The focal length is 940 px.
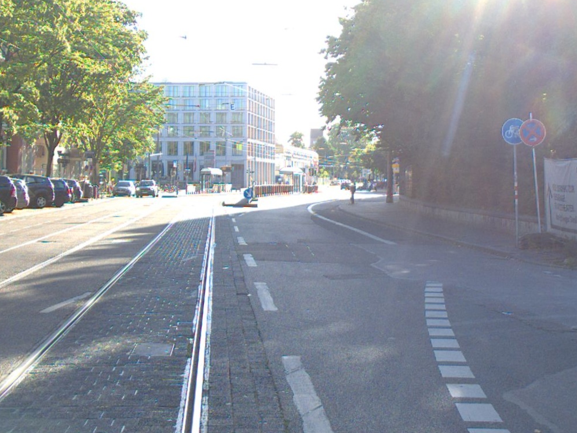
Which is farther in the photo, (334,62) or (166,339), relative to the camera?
(334,62)

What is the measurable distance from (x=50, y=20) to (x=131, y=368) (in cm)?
2805

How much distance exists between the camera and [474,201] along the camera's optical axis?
1415 inches

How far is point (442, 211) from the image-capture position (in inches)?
1521

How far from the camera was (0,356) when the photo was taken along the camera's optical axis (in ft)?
26.8

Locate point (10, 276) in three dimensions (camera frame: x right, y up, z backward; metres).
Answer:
(-4.43, -0.90, -14.88)

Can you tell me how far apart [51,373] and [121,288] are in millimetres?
5713

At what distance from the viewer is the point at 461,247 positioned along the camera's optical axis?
23653mm

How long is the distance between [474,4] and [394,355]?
21557 mm

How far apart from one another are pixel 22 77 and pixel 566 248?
82.8 ft

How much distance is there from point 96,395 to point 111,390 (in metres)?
0.22

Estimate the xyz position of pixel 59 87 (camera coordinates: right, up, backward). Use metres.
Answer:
(-13.64, 7.28, -55.27)

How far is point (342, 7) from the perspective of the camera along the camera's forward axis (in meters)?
49.2

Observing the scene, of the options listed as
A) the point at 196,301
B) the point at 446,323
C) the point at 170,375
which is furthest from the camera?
the point at 196,301

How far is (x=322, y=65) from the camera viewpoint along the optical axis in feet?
167

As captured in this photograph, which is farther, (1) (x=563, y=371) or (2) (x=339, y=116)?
(2) (x=339, y=116)

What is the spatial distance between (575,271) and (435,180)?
29553mm

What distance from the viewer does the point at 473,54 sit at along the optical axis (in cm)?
3008

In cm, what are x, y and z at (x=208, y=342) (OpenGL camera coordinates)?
(-75, -113, -886)

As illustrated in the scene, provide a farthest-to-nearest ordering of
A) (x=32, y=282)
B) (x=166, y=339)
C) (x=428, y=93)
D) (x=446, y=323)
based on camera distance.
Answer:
(x=428, y=93)
(x=32, y=282)
(x=446, y=323)
(x=166, y=339)

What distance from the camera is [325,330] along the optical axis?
9693mm

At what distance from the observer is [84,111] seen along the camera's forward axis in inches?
2252

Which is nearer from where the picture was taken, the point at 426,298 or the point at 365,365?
the point at 365,365
